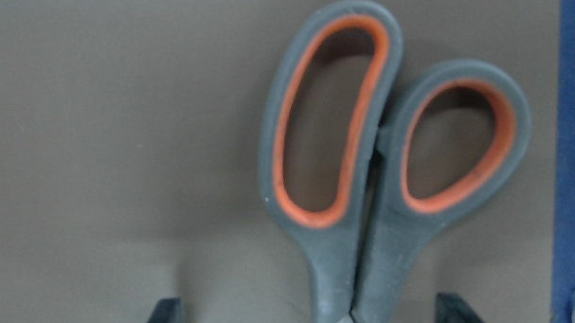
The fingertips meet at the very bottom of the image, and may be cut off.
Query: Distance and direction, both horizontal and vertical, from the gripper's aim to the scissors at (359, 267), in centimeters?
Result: right 1.6, then up 2.2
